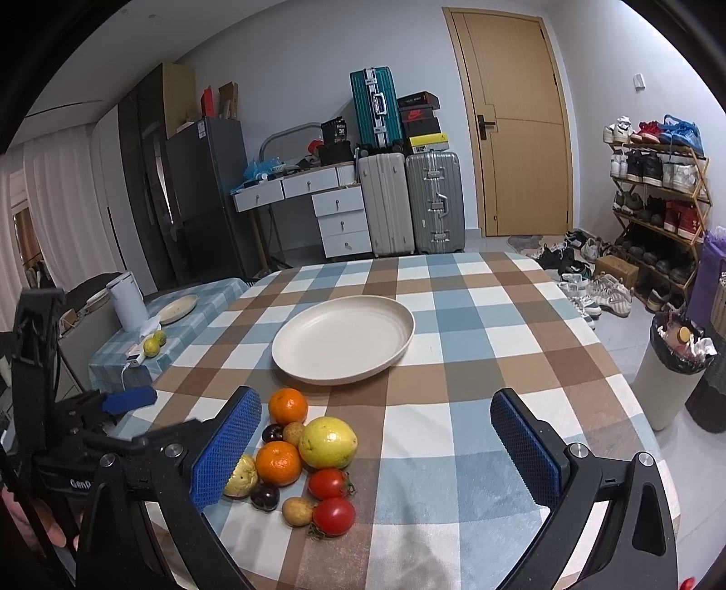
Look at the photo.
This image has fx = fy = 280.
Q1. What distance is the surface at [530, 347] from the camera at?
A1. 32.7 centimeters.

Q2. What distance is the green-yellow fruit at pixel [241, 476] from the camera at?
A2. 19.2 centimeters.

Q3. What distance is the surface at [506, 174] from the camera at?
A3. 256.4 centimeters.

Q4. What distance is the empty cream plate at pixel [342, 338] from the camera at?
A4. 41.1 centimeters.

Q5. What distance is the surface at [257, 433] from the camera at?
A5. 27.1 centimeters.

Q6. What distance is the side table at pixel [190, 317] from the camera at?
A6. 82.2 centimeters.

